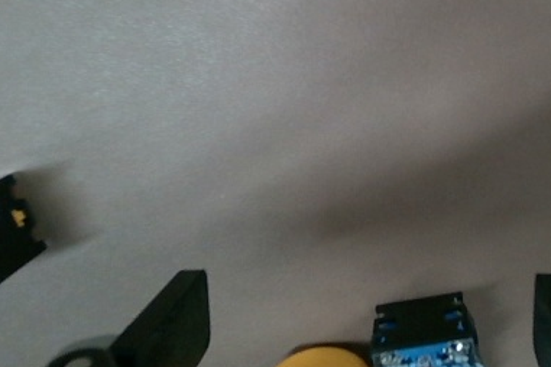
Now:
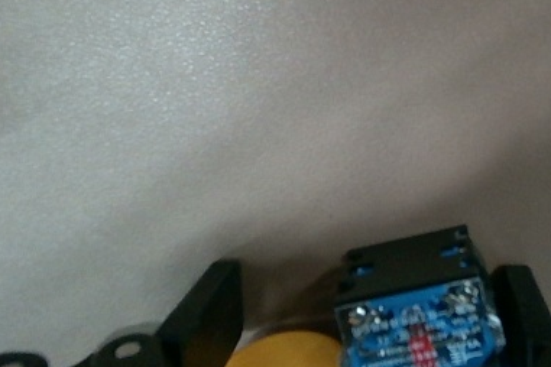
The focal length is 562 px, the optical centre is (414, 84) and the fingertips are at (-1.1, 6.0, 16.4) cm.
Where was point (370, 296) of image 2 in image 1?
[397, 347]
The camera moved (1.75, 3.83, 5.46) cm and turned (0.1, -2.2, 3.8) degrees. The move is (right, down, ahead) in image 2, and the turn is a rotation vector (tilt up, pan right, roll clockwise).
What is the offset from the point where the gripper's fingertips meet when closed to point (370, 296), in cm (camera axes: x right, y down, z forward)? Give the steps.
In image 1: (397, 347)
Lens distortion: small
Corrected for the turn = (397, 347) rotated by (-0.1, 2.2, -3.8) degrees = (436, 348)
Shift in x = 436 - 370 = 66 px
Pixels from centre = 436 - 414 = 22 px
Depth = (focal length × move right - pixels from centre × move ahead) / shift = (562 × 1.75 - 22 × 5.46) / 66 = (983.5 - 120.12) / 66 = 863.38 / 66 = 13.1 cm
Right of the camera = (x - centre x) × depth / focal length = (370 - 414) × 13.1 / 562 = -1.0 cm
Down from the camera = (y - centre y) × depth / focal length = (296 - 84) × 13.1 / 562 = 4.9 cm
From the fingertips = (right, down, depth) - fingertips = (-1.0, 4.9, 13.1) - (-1.1, 6.0, 16.4) = (0.1, -1.1, -3.3) cm
Between the fingers? maybe
